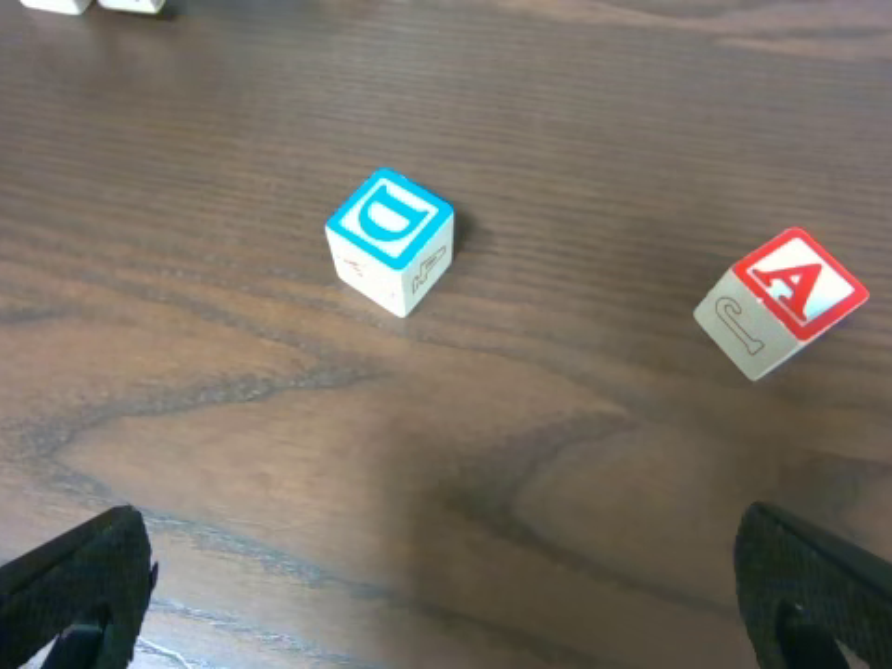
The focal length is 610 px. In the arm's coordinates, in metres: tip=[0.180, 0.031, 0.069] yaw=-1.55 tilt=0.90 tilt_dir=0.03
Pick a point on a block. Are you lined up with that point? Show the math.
Block: at (787, 290)
Where the gripper would land if lowered straight down: (435, 590)
Gap right in the picture ≈ 0.101 m
Gap up in the picture ≈ 0.078 m
Picture right, in the arm's axes = (cos(yaw), sin(yaw)) = (cos(-1.55), sin(-1.55)) = (0.021, -1.000)
Picture up, in the arm's axes = (-sin(yaw), cos(yaw)) = (1.000, 0.021)
Move = gap right × picture right + gap up × picture up = 0.101 × (0.021, -1.000) + 0.078 × (1.000, 0.021) = (0.080, -0.099) m
Target = tip + move = (0.180, 0.031) + (0.080, -0.099) = (0.260, -0.068) m
Distance to move = √(0.080² + (-0.099)²) = 0.127 m
Lined up (within 0.02 m)? 0.127 ≥ 0.02, so no
